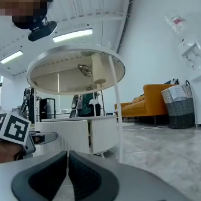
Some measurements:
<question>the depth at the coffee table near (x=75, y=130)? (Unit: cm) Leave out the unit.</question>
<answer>27.8</answer>
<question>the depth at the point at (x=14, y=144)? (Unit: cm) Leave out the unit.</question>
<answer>11.8</answer>
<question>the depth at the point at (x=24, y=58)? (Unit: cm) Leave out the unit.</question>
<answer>261.3</answer>
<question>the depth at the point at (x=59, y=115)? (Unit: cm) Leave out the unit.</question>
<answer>345.7</answer>
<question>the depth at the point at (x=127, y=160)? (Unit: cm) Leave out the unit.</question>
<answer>34.1</answer>
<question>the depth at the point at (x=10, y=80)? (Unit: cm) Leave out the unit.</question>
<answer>321.9</answer>
